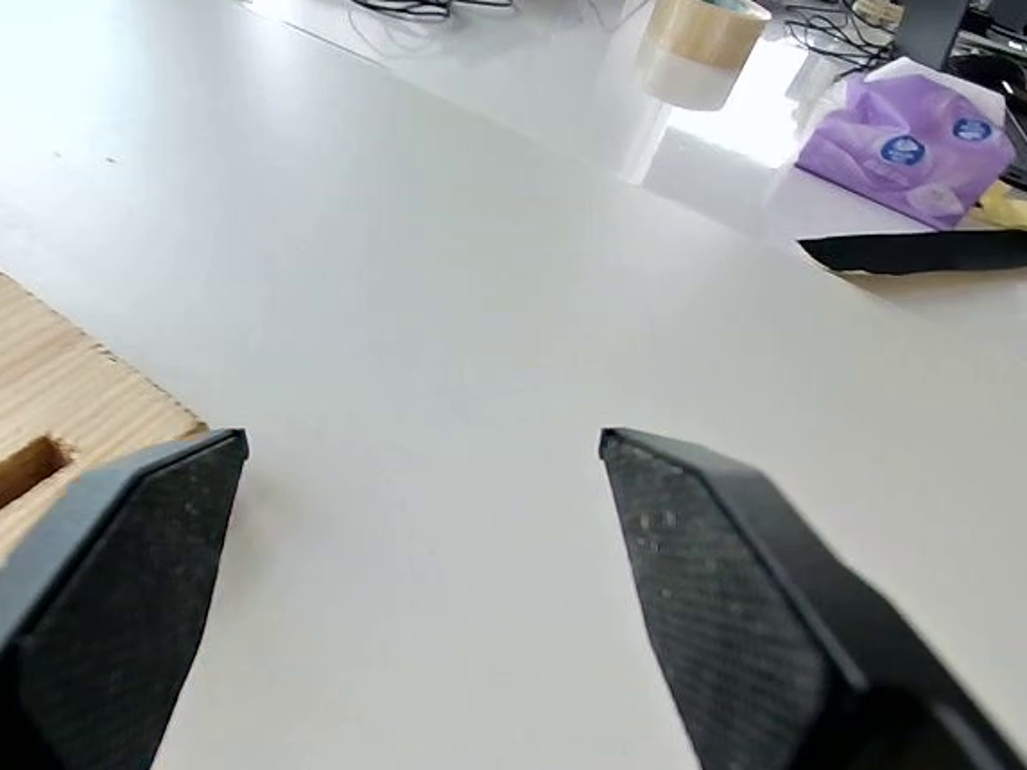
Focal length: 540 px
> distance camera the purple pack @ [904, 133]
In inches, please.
Approximately 14.5 inches.
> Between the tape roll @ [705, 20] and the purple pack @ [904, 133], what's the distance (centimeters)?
Just about 25.3 centimeters.
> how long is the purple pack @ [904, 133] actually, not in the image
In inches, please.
Around 4.9 inches long.
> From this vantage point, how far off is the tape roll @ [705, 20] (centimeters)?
52.5 centimeters or so.
